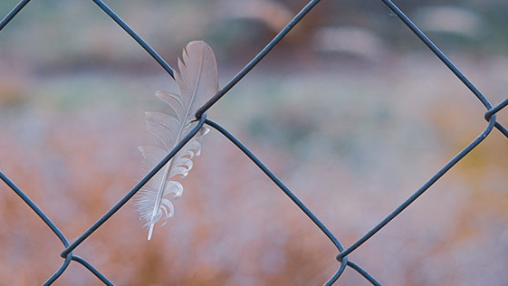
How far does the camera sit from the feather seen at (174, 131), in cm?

The feather seen at (174, 131) sits about 21.6 cm away.

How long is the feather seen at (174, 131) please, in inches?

About 2.0 in, I think.

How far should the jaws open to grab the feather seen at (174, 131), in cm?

Around 1.4 cm across.

